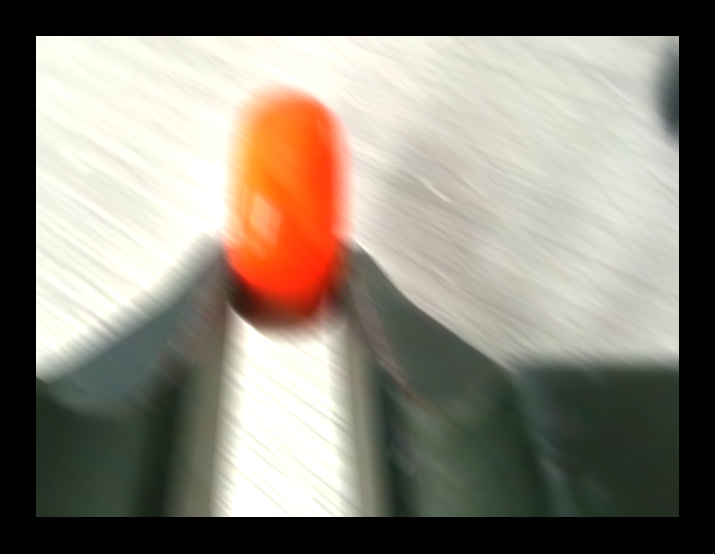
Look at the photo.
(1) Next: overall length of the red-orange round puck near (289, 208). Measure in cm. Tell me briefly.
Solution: Roughly 4.8 cm at its longest.
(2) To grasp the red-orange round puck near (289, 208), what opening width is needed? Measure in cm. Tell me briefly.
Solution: Something like 2.1 cm.
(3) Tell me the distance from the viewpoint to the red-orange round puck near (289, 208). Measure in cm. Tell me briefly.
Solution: Maybe 11.9 cm.
